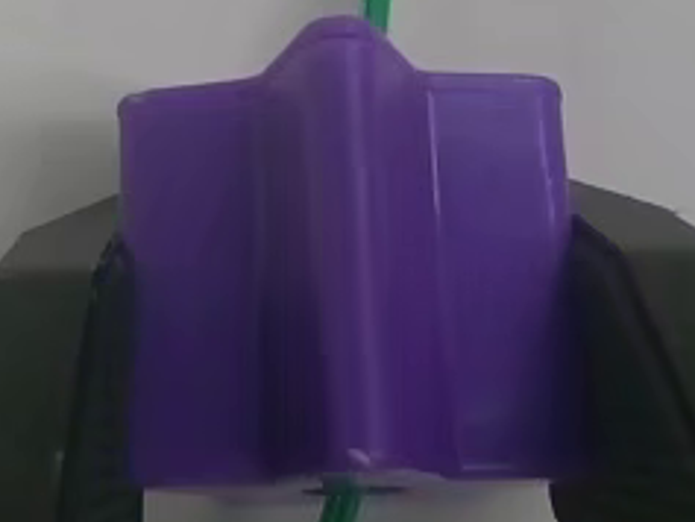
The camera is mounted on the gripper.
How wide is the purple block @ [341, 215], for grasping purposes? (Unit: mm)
About 31 millimetres.
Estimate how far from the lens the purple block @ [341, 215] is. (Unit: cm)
About 7.4 centimetres.
